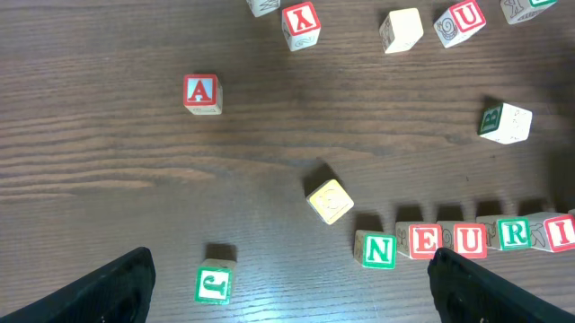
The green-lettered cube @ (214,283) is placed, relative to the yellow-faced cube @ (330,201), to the left in this shot.
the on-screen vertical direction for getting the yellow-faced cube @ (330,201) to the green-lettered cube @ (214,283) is down
